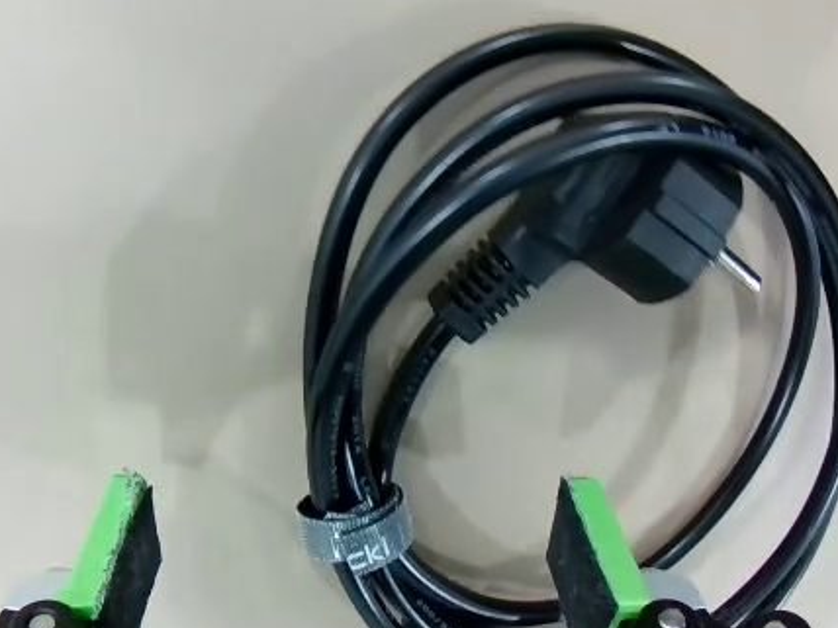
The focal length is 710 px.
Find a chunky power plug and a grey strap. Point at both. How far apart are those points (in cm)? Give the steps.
Chunky power plug: pixel (637, 229), depth ≈ 12.8 cm
Grey strap: pixel (353, 535), depth ≈ 14.5 cm
Gap in the image plane ≈ 8.4 cm
Depth gap = 14.5 - 12.8 = 1.7 cm
Total distance = sqrt(gap in the image plane^2 + depth gap^2) = sqrt(8.4^2 + 1.7^2) = 8.6 cm
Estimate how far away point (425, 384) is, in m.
0.16
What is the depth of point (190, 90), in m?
0.14
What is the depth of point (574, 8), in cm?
14.5
